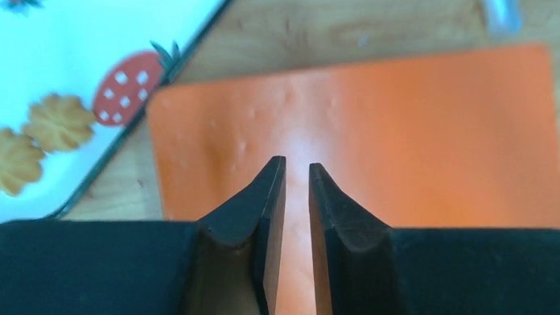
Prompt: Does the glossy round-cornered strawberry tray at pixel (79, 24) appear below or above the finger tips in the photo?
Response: above

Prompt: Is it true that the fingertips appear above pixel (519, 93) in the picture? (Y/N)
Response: N

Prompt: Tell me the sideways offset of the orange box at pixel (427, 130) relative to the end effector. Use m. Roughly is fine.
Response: right: 0.09

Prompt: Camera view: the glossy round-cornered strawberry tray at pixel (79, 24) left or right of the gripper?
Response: left

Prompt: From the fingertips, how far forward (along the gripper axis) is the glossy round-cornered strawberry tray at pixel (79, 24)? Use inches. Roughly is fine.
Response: 5

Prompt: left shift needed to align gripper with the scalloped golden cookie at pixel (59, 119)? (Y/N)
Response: Y

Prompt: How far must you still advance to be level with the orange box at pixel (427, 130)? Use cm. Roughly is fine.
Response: 8

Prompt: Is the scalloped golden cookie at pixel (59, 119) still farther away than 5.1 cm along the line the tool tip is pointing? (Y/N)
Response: Y

